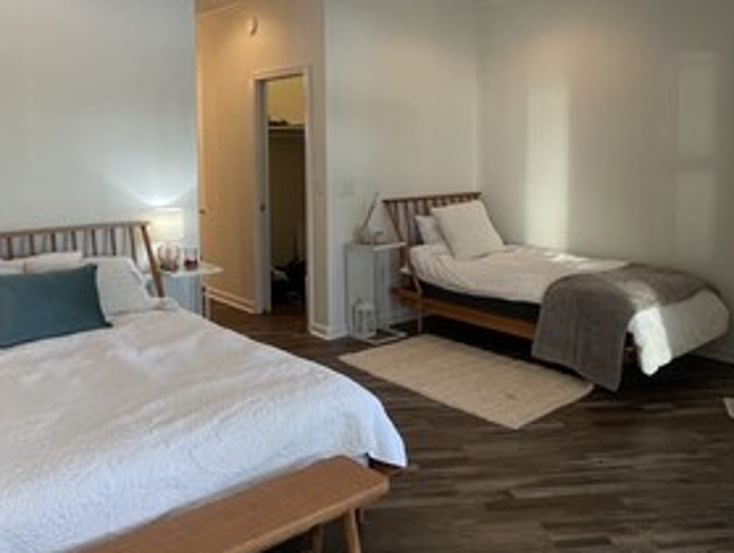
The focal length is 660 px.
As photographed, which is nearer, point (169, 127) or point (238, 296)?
point (169, 127)

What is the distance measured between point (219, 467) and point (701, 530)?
192cm

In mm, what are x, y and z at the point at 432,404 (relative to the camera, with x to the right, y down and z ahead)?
(376, 708, 4008)

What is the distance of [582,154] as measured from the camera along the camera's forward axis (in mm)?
5331

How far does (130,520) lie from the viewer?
198 centimetres

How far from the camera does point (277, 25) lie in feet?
17.2

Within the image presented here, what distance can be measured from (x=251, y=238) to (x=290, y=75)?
4.91ft

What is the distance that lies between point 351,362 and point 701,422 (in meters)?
2.16

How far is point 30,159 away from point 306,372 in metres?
2.34

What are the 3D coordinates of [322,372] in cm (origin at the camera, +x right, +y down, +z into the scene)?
(-18, 34, 259)

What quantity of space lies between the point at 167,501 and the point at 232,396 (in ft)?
1.40

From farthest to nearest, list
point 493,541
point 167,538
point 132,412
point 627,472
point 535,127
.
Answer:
point 535,127 > point 627,472 > point 493,541 > point 132,412 > point 167,538

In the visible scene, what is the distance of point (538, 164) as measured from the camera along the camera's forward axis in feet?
18.6

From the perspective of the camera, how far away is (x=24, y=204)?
3765 mm

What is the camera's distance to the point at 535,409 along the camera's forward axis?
389 centimetres

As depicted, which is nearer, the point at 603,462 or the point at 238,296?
the point at 603,462

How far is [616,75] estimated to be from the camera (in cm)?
502

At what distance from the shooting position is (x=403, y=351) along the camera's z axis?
4965mm

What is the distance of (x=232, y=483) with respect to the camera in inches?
86.4

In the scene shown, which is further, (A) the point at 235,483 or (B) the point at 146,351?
(B) the point at 146,351

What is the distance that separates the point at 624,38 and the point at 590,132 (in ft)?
2.51

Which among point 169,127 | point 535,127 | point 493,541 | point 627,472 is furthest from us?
point 535,127

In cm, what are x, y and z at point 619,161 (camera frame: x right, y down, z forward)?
(196, -93, 512)
